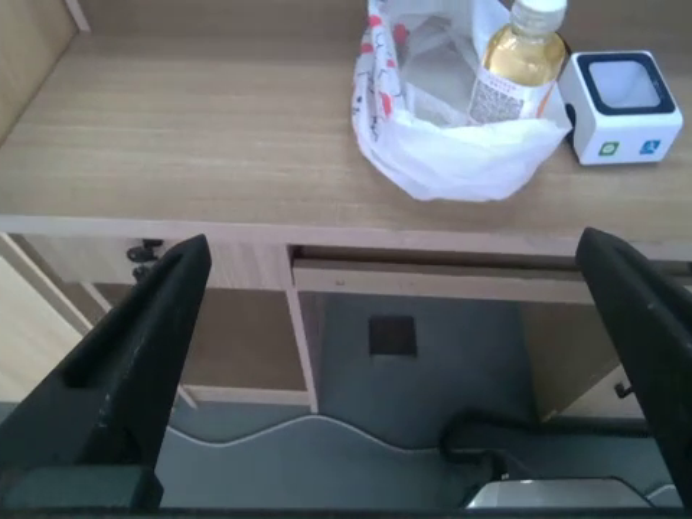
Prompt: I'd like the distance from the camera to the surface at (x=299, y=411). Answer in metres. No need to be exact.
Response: 1.06 metres

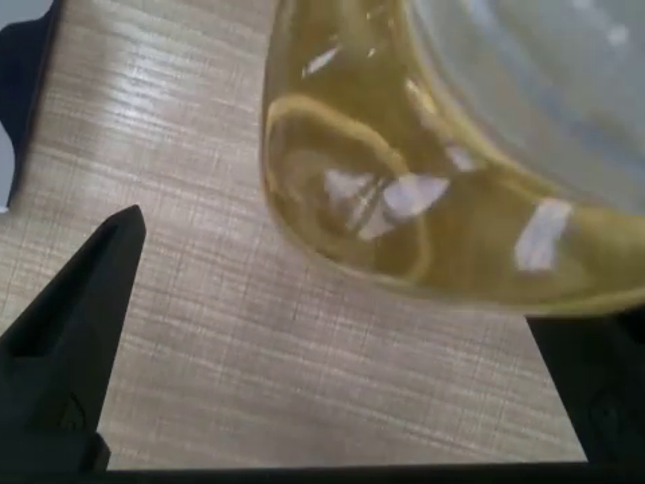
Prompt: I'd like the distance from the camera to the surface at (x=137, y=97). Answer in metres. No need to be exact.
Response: 0.18 metres

